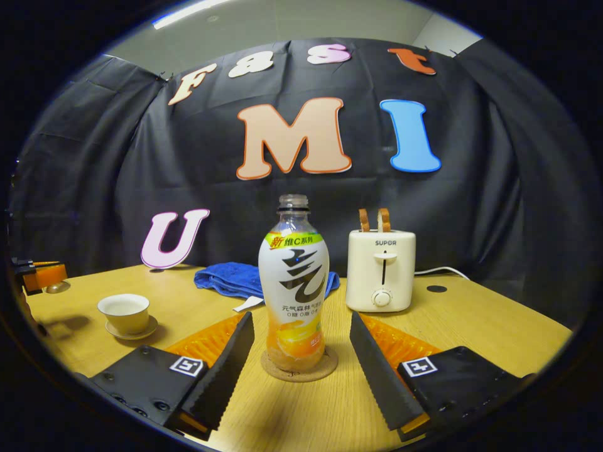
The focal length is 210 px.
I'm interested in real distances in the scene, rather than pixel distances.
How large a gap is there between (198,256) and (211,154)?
0.49 m

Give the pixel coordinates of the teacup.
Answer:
(124, 312)

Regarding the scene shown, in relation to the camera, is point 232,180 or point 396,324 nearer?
point 396,324

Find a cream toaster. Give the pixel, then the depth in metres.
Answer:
(381, 270), 0.345 metres

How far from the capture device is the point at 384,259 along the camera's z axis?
1.122 ft

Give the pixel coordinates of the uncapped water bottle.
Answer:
[293, 282]

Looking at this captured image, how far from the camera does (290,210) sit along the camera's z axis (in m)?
0.19

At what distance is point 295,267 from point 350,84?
2.584 feet

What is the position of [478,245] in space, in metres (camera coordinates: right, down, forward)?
(0.607, 0.072, 0.494)

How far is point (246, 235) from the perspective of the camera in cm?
73.4

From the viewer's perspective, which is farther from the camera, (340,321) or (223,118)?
(223,118)

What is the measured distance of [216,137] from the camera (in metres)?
0.72

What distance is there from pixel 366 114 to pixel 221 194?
2.084 feet

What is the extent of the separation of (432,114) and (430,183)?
1.025 feet

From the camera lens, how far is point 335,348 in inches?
9.59

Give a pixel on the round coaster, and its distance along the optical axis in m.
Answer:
[274, 374], 0.177 m

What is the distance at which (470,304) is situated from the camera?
301 mm

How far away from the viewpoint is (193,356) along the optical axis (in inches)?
2.90

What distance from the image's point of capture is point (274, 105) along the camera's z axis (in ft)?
2.09

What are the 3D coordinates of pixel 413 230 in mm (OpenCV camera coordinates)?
(353, 13, 568)

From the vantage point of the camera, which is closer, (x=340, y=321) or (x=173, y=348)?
(x=173, y=348)
